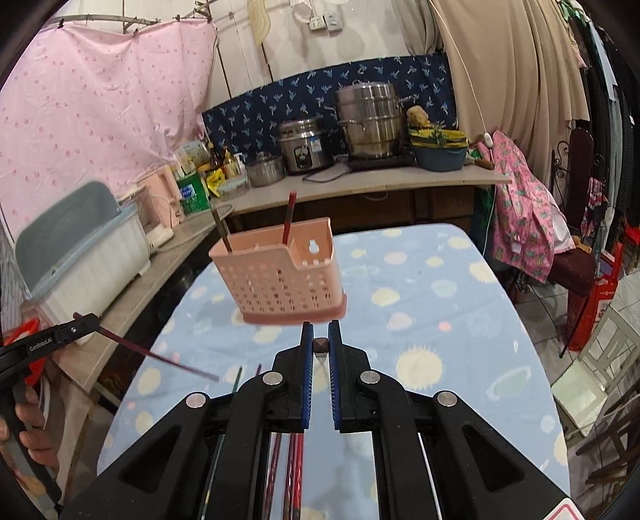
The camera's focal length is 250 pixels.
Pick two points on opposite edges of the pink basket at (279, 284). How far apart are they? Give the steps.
Actual size ≈ 16.0 cm
Opposite edges: (268, 227), (287, 324)
Apparent size = √((287 − 268)² + (324 − 227)²) = 99 px
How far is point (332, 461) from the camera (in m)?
0.210
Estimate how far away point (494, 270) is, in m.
1.040
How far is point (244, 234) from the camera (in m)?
0.389
